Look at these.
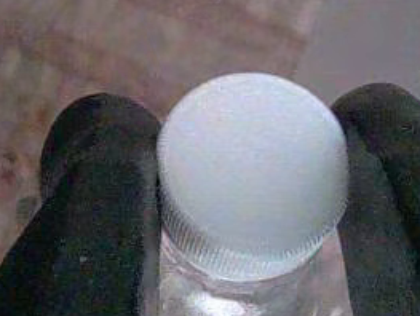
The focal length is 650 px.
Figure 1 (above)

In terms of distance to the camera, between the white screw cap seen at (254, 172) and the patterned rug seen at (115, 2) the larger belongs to the patterned rug.
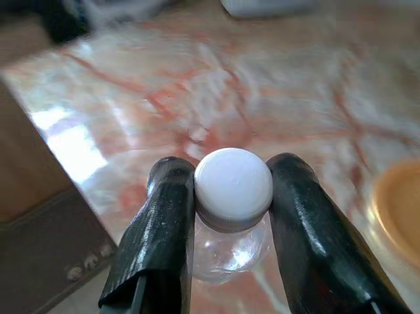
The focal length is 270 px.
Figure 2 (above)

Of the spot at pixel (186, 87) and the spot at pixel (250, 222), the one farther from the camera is the spot at pixel (186, 87).
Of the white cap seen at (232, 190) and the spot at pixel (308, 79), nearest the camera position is the white cap seen at (232, 190).
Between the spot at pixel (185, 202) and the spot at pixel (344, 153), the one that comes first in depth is the spot at pixel (185, 202).
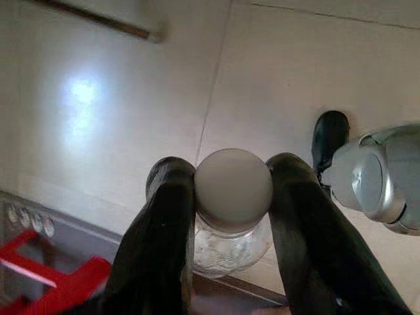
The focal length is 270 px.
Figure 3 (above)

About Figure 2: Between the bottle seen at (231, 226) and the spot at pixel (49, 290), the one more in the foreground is the bottle seen at (231, 226).
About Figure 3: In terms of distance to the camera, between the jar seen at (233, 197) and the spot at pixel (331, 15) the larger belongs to the spot at pixel (331, 15).
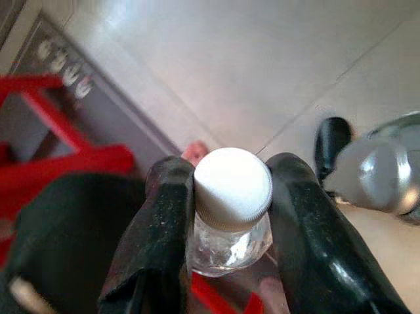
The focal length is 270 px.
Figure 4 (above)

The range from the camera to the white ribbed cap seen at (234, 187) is 0.084 m.
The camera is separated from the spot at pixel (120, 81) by 0.713 m.
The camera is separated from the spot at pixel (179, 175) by 0.080 m.
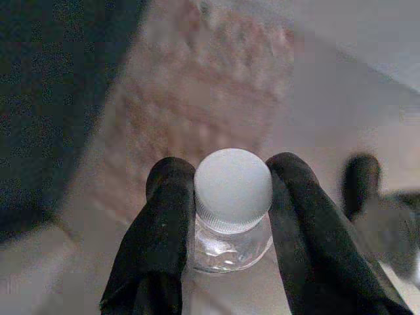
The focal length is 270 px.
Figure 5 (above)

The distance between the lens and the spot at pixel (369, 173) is 0.575 m.
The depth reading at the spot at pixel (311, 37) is 0.587 m.
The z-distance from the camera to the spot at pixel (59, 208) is 0.879 m.
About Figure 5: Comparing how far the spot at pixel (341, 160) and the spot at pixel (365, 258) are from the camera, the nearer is the spot at pixel (365, 258).
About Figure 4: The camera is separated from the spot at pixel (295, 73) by 0.593 m.
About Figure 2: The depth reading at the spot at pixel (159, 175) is 0.087 m.
